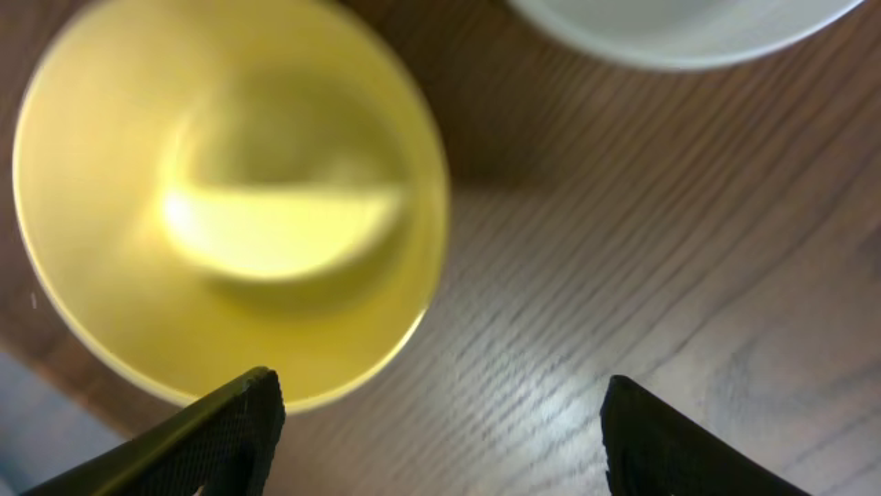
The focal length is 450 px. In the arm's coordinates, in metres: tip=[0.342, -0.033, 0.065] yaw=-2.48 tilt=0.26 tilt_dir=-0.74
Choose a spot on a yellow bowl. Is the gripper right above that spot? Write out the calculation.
Yellow bowl: pixel (230, 172)
Spot straight below the gripper: (446, 302)
Gap right in the image ~ -0.080 m
Gap up in the image ~ 0.048 m
Image right, in the arm's axes = (cos(yaw), sin(yaw)) = (cos(-2.48), sin(-2.48)) = (-0.789, -0.614)
Image up, in the arm's axes = (-sin(yaw), cos(yaw)) = (0.614, -0.789)
Move = gap right * image right + gap up * image up = -0.080 * (-0.789, -0.614) + 0.048 * (0.614, -0.789) = (0.093, 0.011) m
New position = tip + move = (0.342, -0.033) + (0.093, 0.011) = (0.435, -0.022) m
Length of the move = sqrt(0.093**2 + 0.011**2) = 0.094 m
Lined up (within 0.02 m)? 0.094 >= 0.02, so no
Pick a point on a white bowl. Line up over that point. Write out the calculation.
White bowl: pixel (671, 35)
Spot straight below the gripper: (446, 302)
Gap right in the image ~ 0.074 m
Gap up in the image ~ 0.095 m
Image right, in the arm's axes = (cos(yaw), sin(yaw)) = (cos(-2.48), sin(-2.48)) = (-0.789, -0.614)
Image up, in the arm's axes = (-sin(yaw), cos(yaw)) = (0.614, -0.789)
Move = gap right * image right + gap up * image up = 0.074 * (-0.789, -0.614) + 0.095 * (0.614, -0.789) = (0.000, -0.120) m
New position = tip + move = (0.342, -0.033) + (0.000, -0.120) = (0.342, -0.153) m
Length of the move = sqrt(0.000**2 + (-0.120)**2) = 0.120 m
Already lined up (within 0.02 m)? 0.120 >= 0.02, so no
